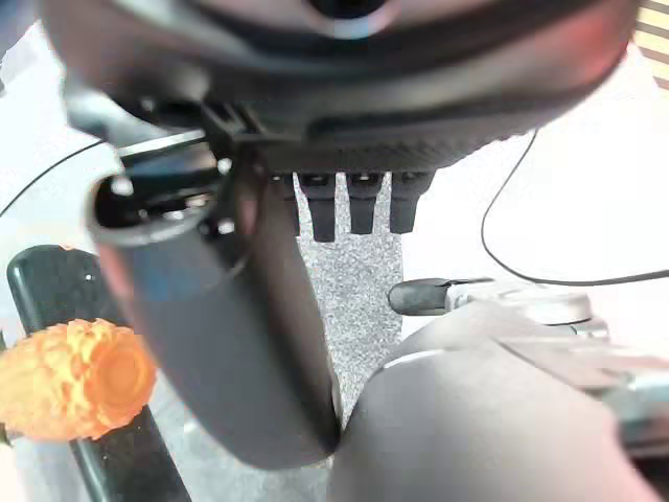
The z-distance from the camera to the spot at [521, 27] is 40 mm.
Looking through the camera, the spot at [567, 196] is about 605 mm away.
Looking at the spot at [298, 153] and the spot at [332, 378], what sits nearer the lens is the spot at [298, 153].
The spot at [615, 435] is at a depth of 50 mm.
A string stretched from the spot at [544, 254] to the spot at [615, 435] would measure 656 mm.
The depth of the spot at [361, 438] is 80 mm.
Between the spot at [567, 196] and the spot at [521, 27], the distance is 712 mm.
